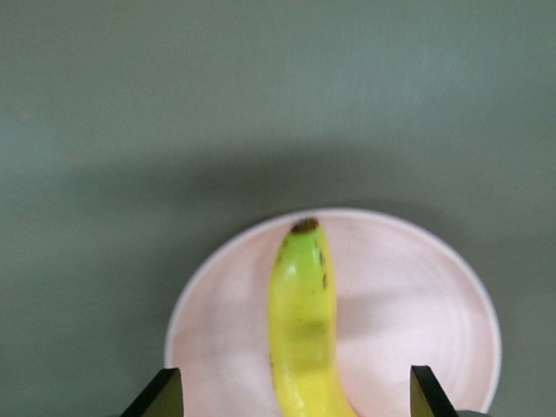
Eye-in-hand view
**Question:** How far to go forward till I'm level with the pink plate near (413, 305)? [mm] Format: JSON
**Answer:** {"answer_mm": 74}

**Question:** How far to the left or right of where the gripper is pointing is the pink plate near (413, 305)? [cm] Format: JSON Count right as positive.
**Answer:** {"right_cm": 6.8}

